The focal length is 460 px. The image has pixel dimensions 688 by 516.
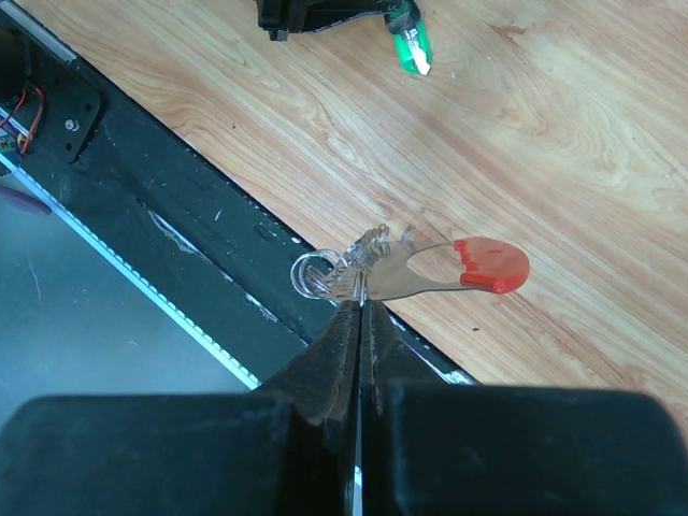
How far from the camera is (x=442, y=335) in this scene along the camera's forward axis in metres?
0.340

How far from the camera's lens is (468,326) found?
33.3 cm

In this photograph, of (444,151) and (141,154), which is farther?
(141,154)

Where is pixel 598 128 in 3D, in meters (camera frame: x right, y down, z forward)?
(0.165, -0.084, 0.290)

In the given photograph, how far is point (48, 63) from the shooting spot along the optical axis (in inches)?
15.96

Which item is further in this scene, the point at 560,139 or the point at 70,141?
the point at 70,141

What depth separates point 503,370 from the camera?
0.330 metres

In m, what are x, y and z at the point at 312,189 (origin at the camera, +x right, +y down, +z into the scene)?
(-0.024, -0.052, 0.355)

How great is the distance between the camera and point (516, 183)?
31.0 centimetres

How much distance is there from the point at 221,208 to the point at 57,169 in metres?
0.170

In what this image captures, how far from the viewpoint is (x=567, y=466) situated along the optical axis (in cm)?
3.0

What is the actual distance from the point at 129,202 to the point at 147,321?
0.347 feet

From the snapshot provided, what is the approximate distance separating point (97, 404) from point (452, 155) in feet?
1.024

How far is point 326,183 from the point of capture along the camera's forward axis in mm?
351

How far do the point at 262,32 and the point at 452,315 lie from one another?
0.840 ft

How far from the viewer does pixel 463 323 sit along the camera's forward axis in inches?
13.14

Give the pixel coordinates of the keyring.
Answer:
(392, 271)

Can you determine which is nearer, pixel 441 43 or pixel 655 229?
pixel 655 229
